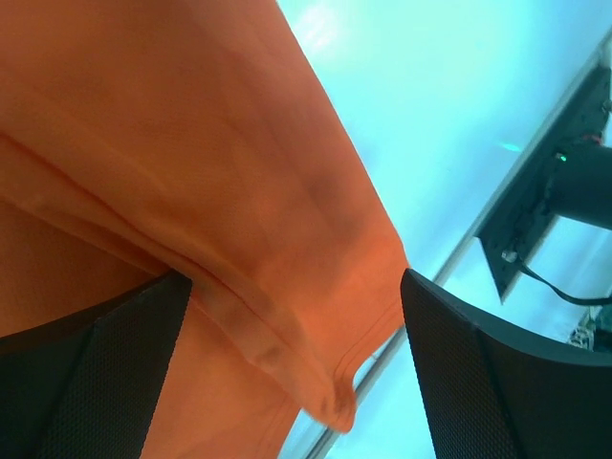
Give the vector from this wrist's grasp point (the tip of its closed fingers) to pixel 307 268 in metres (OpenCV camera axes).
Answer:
(0.007, 0.000, 0.026)

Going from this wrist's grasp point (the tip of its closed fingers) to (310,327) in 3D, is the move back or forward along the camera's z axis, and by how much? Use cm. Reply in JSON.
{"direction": "forward", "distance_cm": 3.7}

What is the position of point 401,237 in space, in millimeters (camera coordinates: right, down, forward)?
(59, 3, 233)

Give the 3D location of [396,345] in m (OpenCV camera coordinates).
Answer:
(0.065, 0.081, 0.270)

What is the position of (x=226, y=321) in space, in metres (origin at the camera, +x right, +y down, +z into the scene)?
(-0.033, 0.037, 0.156)

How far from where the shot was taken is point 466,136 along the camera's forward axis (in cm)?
23.7

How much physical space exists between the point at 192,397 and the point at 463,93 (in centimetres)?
21.8

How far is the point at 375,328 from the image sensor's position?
8.73 inches

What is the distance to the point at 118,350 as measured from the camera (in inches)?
3.74

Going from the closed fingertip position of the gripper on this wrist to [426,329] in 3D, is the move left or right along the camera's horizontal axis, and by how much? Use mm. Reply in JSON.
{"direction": "right", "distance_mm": 43}

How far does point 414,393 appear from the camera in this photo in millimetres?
313

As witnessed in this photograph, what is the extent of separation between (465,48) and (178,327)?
0.673 ft

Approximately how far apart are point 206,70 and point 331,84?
0.061 m

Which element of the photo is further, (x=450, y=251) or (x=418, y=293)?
(x=450, y=251)

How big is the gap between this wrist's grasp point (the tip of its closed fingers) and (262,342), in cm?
4.0

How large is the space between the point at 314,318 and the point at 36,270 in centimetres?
11.7

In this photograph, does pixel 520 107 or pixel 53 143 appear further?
pixel 520 107

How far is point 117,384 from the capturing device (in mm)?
95

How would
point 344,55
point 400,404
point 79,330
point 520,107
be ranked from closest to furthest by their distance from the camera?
1. point 79,330
2. point 344,55
3. point 520,107
4. point 400,404

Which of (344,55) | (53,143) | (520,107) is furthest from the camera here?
(520,107)

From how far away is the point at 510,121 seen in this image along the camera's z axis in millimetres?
264

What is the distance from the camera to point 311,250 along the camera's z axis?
0.568 ft

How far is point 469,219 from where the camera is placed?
10.88 inches

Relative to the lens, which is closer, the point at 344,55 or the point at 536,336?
the point at 536,336

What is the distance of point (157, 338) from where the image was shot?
4.69 inches

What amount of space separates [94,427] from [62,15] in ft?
0.339

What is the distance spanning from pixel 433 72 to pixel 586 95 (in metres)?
0.201
